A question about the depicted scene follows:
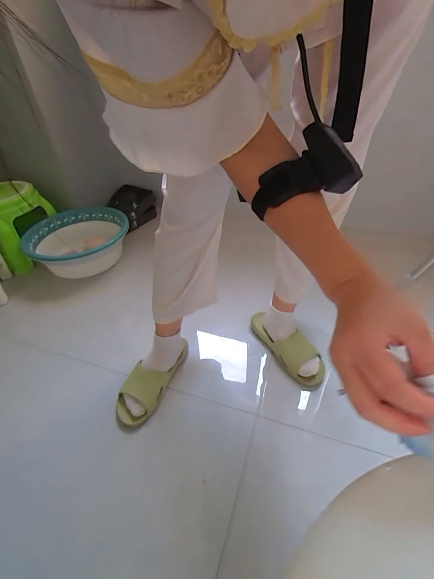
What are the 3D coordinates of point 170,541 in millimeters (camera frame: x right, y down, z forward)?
(-83, 447, 516)

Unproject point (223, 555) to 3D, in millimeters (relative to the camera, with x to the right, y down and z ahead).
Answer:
(11, 440, 481)

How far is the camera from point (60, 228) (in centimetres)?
120.9

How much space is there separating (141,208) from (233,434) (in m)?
1.088

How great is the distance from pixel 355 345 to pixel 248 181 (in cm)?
20.4

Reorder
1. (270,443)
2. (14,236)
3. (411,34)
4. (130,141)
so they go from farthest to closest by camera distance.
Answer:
1. (14,236)
2. (270,443)
3. (411,34)
4. (130,141)

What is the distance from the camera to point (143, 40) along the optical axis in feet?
0.704

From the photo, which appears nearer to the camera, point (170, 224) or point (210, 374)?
point (170, 224)

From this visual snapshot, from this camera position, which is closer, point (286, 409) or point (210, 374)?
point (286, 409)

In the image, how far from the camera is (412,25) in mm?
400

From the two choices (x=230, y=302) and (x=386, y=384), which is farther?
(x=230, y=302)

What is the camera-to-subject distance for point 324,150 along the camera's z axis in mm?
281

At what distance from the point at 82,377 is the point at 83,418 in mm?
141

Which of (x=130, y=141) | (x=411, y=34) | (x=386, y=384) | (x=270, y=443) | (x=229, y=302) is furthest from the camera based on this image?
(x=229, y=302)

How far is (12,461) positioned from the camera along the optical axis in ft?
2.744

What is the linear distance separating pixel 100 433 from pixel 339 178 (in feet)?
3.779

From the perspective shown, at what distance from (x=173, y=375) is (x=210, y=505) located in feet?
0.936

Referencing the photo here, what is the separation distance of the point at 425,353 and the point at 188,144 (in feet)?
0.867

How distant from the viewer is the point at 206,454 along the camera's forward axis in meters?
0.598

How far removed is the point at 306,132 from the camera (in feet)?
0.956

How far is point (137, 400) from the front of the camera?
0.672 metres

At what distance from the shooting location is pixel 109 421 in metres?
1.116

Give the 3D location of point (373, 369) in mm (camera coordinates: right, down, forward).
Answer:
(110, 57, 205)
